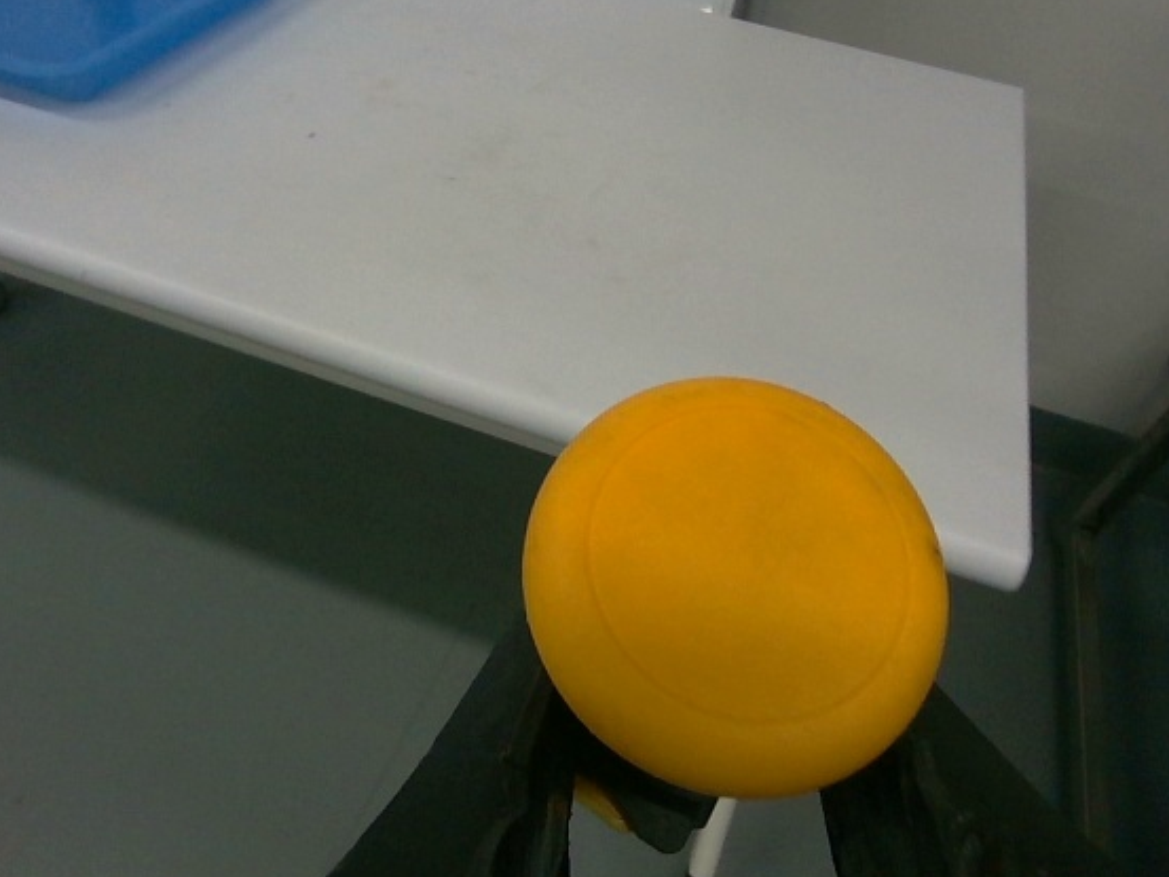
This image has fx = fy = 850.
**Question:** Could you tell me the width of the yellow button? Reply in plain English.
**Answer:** roughly 0.036 m

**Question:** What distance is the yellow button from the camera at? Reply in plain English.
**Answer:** About 0.070 m from the camera.

